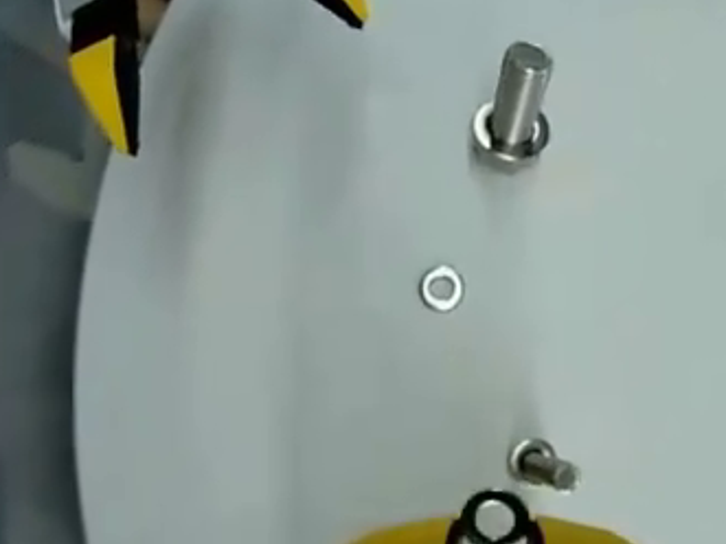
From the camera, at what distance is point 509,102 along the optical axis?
175 mm

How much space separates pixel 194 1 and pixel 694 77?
1.171ft

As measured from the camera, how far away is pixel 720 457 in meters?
0.155

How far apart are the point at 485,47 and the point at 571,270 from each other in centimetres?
14.2

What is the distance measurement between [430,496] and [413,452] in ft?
0.066

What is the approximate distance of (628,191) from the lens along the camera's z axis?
0.202 metres

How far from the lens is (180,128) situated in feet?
0.841

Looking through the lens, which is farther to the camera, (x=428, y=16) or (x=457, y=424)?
(x=428, y=16)

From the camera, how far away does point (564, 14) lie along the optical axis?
24.5cm

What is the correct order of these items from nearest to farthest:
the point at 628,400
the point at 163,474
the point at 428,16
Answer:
1. the point at 628,400
2. the point at 163,474
3. the point at 428,16

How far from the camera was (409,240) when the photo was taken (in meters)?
0.211

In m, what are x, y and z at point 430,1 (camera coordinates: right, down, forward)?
(0.033, -0.174, 0.260)

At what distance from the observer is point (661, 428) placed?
166 millimetres

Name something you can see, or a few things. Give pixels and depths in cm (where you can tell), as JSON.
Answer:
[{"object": "small upright bolt", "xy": [540, 468]}, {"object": "large upright bolt", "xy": [518, 104], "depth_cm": 17.3}]

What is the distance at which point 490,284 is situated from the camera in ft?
0.651

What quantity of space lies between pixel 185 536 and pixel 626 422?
0.696ft

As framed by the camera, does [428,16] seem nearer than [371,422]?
No

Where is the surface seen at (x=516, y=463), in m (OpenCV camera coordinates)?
(0.061, 0.079, 0.172)
